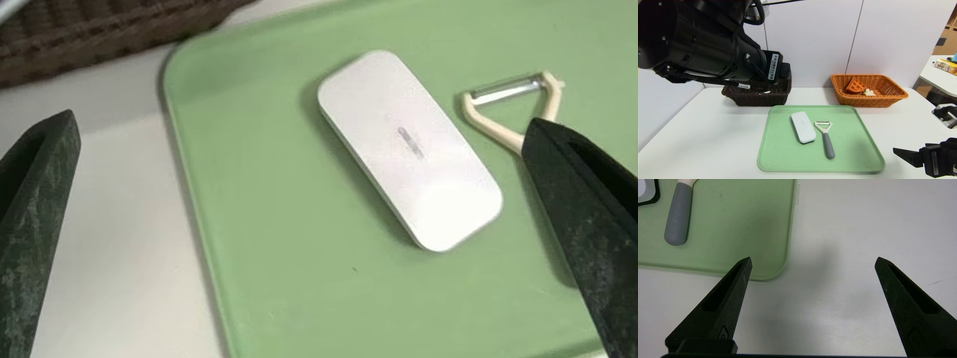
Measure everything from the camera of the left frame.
Please tell me the depth of the green tray at (310, 333) as seen from the camera. Answer in cm. Round it. Spell it out.

thirty-eight centimetres

camera to the white oval plastic case at (410, 149) distance pls
Answer in cm. Round it. Spell it out.

thirty-eight centimetres

What is the depth value of pixel (8, 351), in cm? Round it. Spell it out.

eight centimetres

How far is it from the white oval plastic case at (410, 149) over to the green tray at (310, 333), in cm? Round it. Spell it out.

thirteen centimetres

the depth at pixel (305, 13), in cm? Round it. Spell it out.

forty-two centimetres

Compute the norm of the vector from pixel (347, 20) to pixel (166, 51). Answer in cm. Round it. Spell it out.

thirteen centimetres

Say the depth of pixel (184, 310). Answer in cm. Round it. Spell it out.

thirty-eight centimetres

From this vantage point, how far off is pixel (475, 281), in cm? Round it. Spell it out.

thirty-nine centimetres

